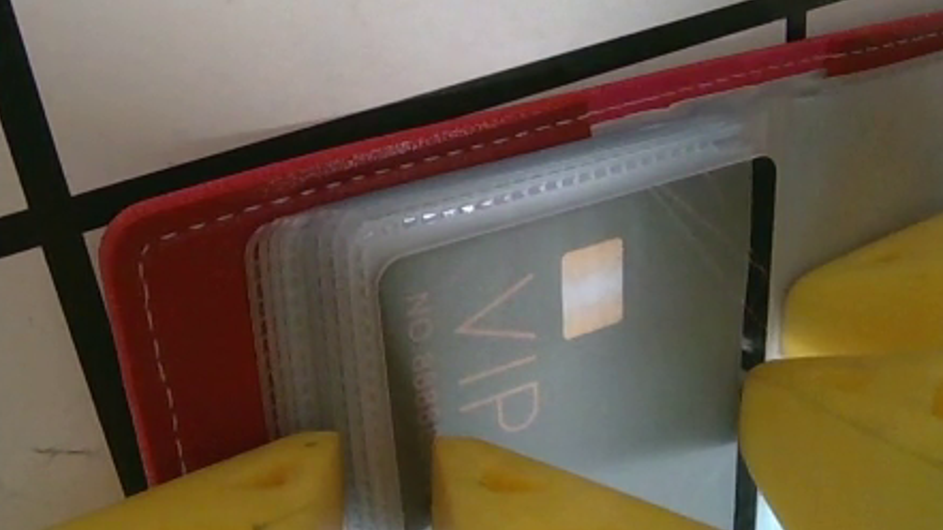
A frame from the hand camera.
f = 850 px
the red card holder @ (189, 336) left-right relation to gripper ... left
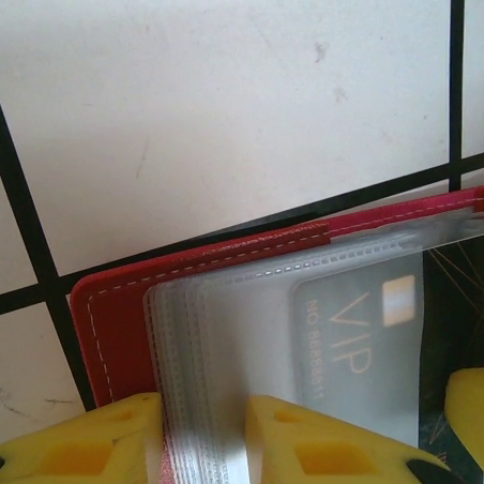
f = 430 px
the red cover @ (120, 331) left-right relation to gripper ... left
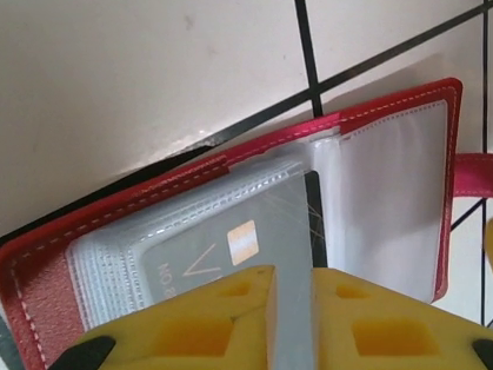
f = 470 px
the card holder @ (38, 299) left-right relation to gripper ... left
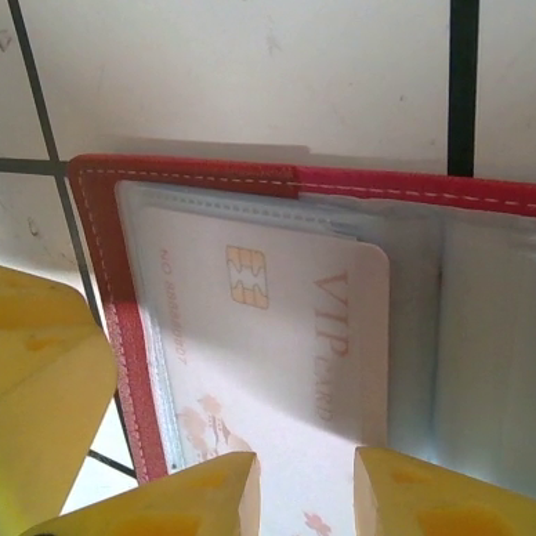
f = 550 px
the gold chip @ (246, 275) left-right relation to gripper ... left
